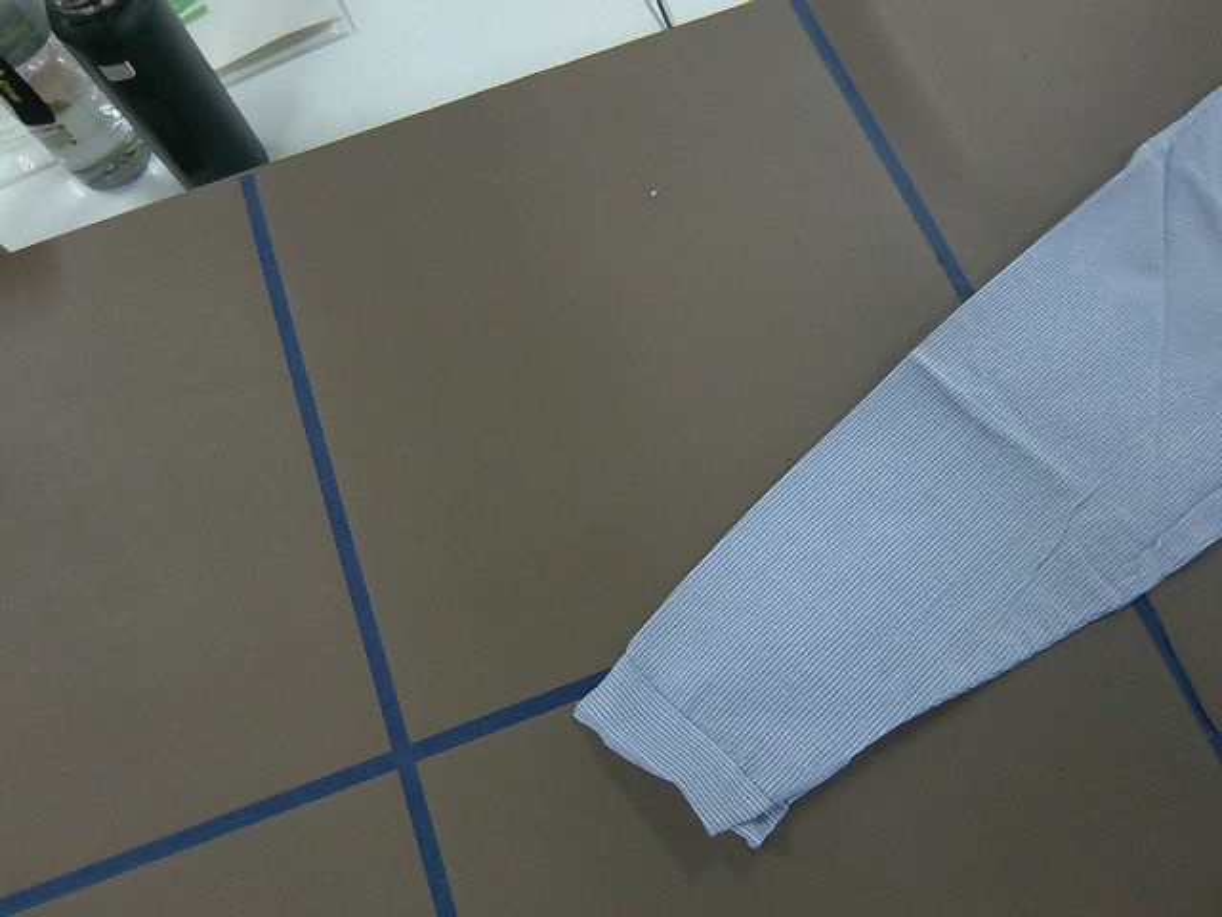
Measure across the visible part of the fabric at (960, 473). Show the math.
Real size ≈ 17.1 cm
Opposite edges: (881, 384), (1091, 619)
Size in the image = √((1091 − 881)² + (619 − 384)²) = 315 px
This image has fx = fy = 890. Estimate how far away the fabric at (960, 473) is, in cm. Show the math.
Distance from the camera = focal length × real size ÷ size in the image = 890 × 17.1 ÷ 315 = 48.3 cm
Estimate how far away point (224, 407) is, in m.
0.548
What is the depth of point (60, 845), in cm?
47.2
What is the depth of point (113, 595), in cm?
51.4
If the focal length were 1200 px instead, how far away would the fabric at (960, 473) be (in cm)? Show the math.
Distance from the camera = focal length × real size ÷ size in the image = 1200 × 17.1 ÷ 315 = 65.1 cm
